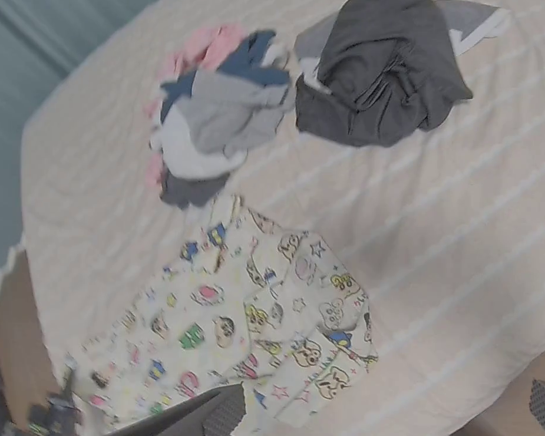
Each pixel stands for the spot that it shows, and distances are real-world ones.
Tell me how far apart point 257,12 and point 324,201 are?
568 mm

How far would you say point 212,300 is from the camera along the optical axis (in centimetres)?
52.4

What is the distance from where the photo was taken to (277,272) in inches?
19.03

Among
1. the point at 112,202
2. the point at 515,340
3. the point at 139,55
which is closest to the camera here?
the point at 515,340

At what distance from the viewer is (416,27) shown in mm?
409

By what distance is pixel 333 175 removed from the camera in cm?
51.4

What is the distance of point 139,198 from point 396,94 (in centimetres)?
55.5

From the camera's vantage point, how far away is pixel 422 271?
0.408 metres

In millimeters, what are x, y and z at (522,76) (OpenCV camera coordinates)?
(449, -287, 417)

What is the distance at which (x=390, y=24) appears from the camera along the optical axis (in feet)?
1.371

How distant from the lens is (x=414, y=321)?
391mm

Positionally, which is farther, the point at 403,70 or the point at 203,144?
the point at 203,144

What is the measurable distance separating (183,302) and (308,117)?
1.326ft

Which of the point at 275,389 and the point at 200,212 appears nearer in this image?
the point at 275,389

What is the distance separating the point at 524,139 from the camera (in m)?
0.389

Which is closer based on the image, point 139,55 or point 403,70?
point 403,70

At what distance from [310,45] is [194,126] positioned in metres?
0.277

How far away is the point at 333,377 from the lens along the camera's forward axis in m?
0.402

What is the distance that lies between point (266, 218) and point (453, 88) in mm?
382

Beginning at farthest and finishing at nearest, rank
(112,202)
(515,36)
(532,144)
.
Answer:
(112,202)
(515,36)
(532,144)

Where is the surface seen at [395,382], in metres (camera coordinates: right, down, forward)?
(0.164, 0.240, 0.377)

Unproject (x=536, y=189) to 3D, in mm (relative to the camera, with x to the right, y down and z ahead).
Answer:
(411, -53, 360)

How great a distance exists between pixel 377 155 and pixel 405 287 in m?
0.227
